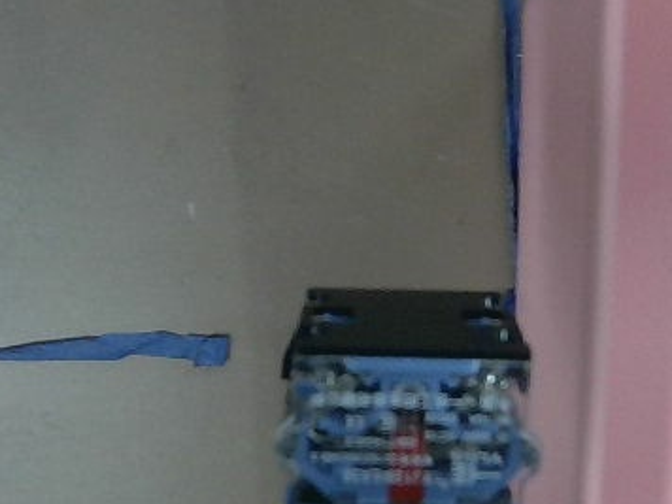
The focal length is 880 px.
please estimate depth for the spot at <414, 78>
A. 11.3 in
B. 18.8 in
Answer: A
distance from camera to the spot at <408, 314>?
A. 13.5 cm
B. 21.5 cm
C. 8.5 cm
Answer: A
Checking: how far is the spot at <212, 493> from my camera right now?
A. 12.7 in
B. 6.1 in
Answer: A
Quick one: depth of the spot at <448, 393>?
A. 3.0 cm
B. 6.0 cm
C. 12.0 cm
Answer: C
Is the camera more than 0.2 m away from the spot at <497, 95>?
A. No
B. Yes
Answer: B
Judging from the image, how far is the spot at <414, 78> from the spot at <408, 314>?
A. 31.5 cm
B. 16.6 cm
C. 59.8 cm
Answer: B
